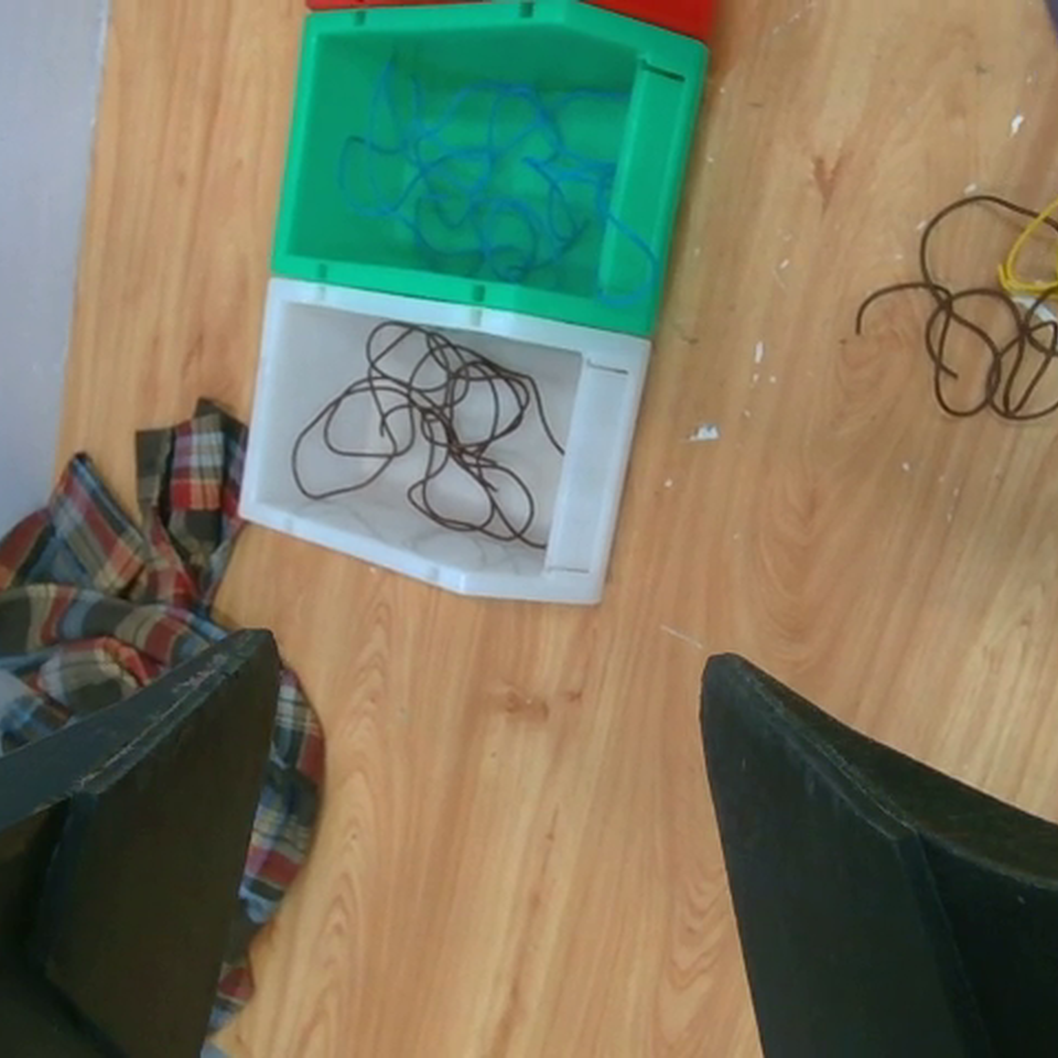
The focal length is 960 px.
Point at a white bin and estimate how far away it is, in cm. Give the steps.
Position in the image: (602, 474)
Endpoints: (414, 576), (462, 305)
Span in pixels = √((462 - 414)² + (576 - 305)²) = 275 px
True span ≈ 11.9 cm
Depth = focal length × true span / span in pixels = 960 × 11.9 / 275 = 41.5 cm
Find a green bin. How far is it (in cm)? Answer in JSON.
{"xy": [668, 155], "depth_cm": 39.4}
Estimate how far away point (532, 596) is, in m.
0.422
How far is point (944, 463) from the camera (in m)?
0.377
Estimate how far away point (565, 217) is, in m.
0.455
